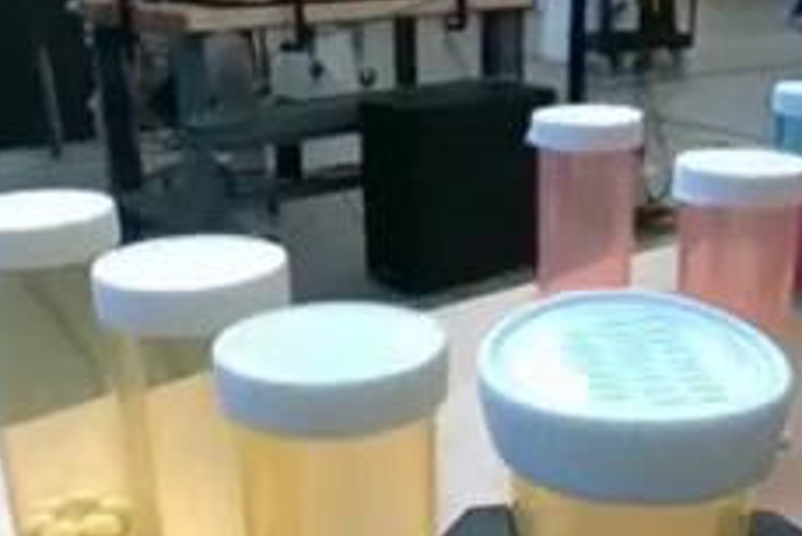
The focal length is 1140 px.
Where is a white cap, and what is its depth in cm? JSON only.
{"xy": [628, 380], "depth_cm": 8.9}
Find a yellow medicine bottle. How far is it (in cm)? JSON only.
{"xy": [29, 236], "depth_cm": 17.3}
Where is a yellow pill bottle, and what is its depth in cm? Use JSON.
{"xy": [176, 289], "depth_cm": 14.5}
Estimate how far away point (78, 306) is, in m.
0.180
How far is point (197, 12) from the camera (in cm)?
309.3
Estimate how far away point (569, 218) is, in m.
0.268
